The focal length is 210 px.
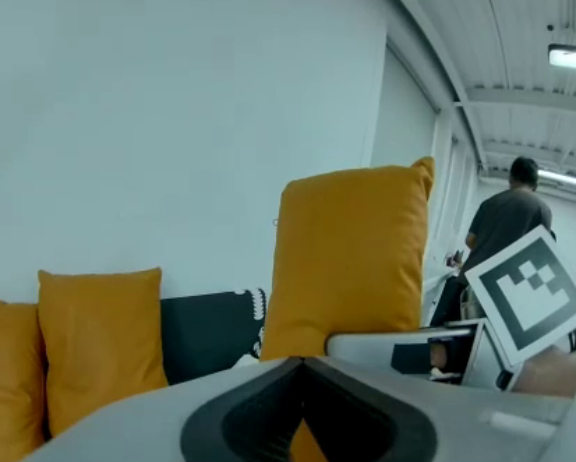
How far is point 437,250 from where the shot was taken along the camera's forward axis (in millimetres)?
3037

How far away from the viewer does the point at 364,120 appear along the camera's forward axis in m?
1.160

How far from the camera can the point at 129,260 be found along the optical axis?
609 millimetres

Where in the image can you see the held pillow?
(349, 258)

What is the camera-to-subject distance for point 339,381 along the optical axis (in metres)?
0.070

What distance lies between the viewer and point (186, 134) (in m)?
0.658

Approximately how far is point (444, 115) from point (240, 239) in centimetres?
301.8

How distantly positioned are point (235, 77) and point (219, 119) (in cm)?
17.8

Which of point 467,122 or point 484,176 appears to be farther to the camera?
point 484,176

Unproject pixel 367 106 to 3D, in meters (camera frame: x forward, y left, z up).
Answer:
(1.154, -0.467, 0.765)

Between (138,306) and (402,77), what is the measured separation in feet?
8.093

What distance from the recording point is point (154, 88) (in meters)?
0.562

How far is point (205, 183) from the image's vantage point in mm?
730

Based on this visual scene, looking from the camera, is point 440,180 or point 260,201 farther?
point 440,180

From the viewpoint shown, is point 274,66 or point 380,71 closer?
point 274,66

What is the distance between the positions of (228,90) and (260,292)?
0.817 metres

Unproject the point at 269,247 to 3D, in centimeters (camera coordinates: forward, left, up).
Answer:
(94.0, 8.2, -7.4)

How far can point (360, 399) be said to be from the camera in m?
0.057
